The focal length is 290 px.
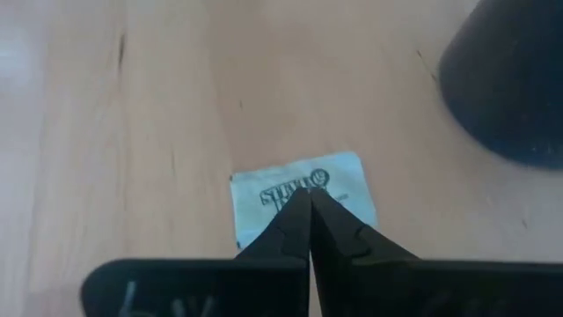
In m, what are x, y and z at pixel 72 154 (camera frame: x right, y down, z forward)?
(-0.105, -0.002, 0.143)

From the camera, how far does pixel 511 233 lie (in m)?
0.12

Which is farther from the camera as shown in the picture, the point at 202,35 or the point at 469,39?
the point at 202,35

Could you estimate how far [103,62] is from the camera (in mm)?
164

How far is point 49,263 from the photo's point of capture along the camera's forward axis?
0.12m

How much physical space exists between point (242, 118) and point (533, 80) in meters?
0.12

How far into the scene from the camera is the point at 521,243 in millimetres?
121

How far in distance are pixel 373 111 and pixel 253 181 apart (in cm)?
7.1

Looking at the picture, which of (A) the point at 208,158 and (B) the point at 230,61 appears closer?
(A) the point at 208,158

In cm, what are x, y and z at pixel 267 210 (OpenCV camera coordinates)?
(-0.6, 2.4, 13.0)

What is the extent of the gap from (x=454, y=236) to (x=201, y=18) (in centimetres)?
18.0

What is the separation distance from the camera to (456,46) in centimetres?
13.7

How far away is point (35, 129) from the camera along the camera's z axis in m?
0.15

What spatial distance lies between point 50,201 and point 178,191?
6.1cm

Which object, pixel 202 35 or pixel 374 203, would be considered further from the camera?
pixel 202 35

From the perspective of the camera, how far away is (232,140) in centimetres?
14.3

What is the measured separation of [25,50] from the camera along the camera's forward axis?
6.67 inches

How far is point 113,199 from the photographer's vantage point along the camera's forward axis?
0.13 m

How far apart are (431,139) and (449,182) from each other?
23 mm

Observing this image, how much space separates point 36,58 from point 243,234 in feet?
0.53

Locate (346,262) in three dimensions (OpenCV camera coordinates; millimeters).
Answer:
(14, 22, 59)
